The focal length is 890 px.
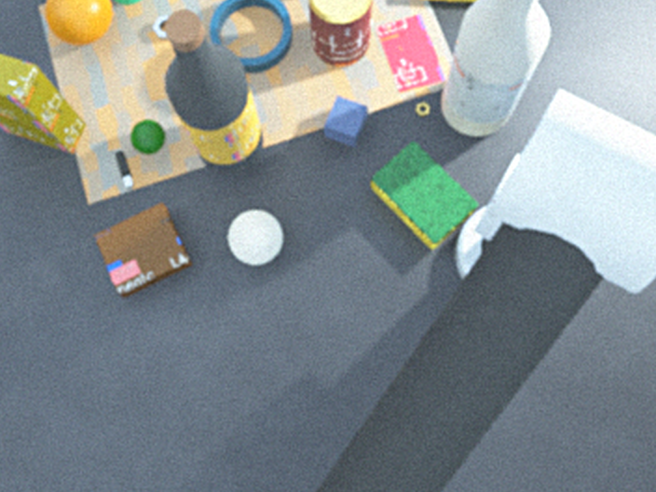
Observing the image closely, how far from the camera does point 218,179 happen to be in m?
0.979

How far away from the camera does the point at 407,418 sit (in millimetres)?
523

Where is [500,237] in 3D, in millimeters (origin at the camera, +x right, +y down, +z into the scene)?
(92, -5, 497)

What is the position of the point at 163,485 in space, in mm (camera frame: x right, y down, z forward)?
(-170, 243, 916)

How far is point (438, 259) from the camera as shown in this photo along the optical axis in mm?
957

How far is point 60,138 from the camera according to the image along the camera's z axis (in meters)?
0.938

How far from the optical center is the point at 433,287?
0.951m

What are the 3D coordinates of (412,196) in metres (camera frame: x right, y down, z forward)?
(0.086, -0.052, 0.937)

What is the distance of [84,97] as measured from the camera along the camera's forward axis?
100.1cm

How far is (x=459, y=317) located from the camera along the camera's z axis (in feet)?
1.660

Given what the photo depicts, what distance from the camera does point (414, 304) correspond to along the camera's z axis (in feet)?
3.111

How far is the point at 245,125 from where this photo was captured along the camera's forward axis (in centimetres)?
86.5
